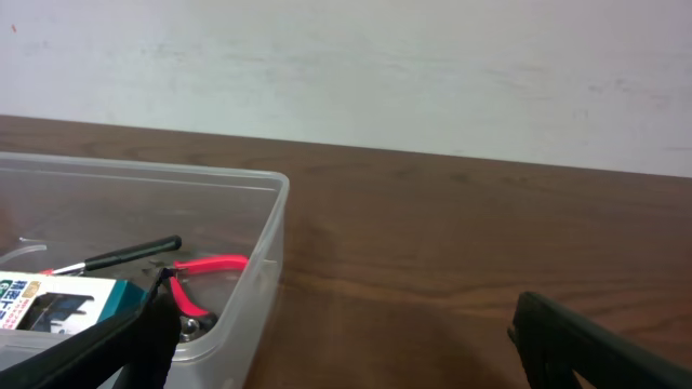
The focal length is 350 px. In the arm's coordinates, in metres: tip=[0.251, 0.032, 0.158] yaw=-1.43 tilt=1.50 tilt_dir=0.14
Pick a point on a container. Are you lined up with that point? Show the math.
Container: pixel (84, 206)
Going straight down, the gripper lands: below the image
Gap right in the image ≈ -0.263 m
Gap up in the image ≈ 0.234 m
Image right, in the arm's axes = (cos(yaw), sin(yaw)) = (cos(-1.43), sin(-1.43)) = (0.140, -0.990)
Image up, in the arm's axes = (-sin(yaw), cos(yaw)) = (0.990, 0.140)
Move = gap right × image right + gap up × image up = -0.263 × (0.140, -0.990) + 0.234 × (0.990, 0.140) = (0.195, 0.293) m
Goal = tip + move = (0.251, 0.032) + (0.195, 0.293) = (0.446, 0.325) m
Length of the move = √(0.195² + 0.293²) = 0.352 m
Lined up (within 0.02 m)? 0.352 ≥ 0.02, so no
